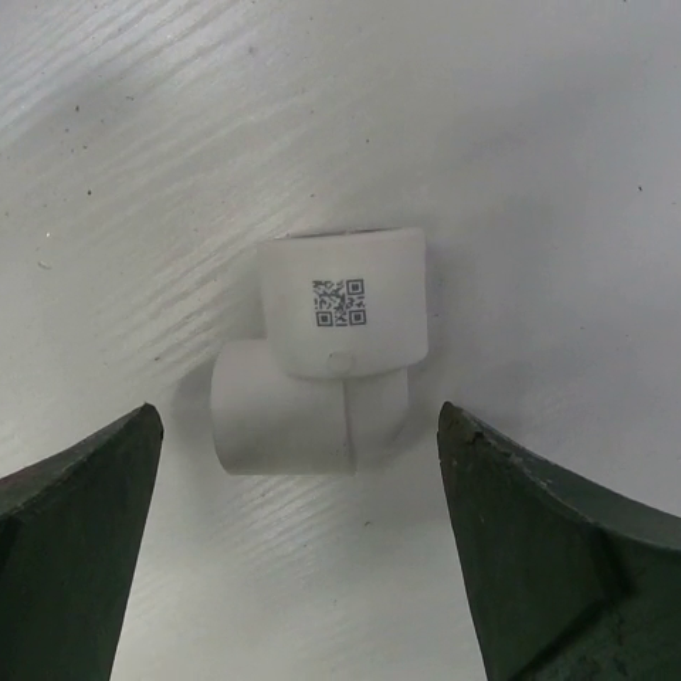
Question: Estimate how far from the lens the small white elbow fitting near (308, 397) is.
Options: 7.3 cm | 12.9 cm
Answer: 12.9 cm

